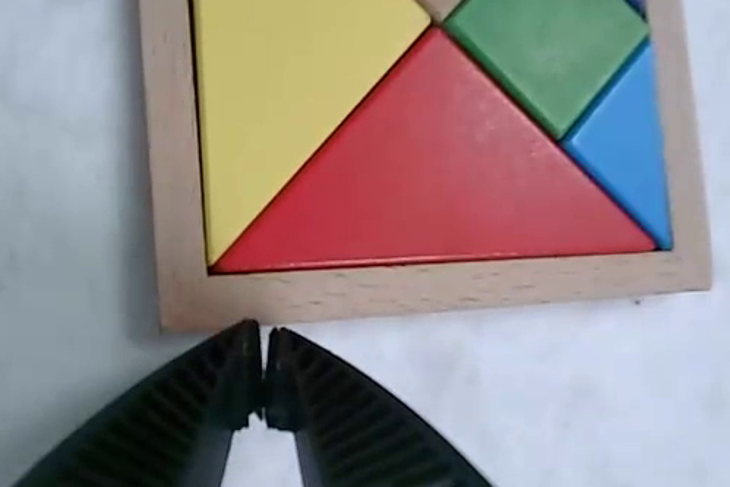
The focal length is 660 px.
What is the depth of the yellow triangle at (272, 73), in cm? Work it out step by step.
Actual size ~ 4.1 cm
Opposite edges: (197, 78), (391, 67)
Apparent size = sqrt((391 - 197)**2 + (78 - 67)**2) = 194 px
Distance from the camera = focal length * actual size / apparent size = 660 * 4.1 / 194 = 13.9 cm
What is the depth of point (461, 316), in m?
0.152
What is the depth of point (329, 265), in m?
0.139
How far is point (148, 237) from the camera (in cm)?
13.3
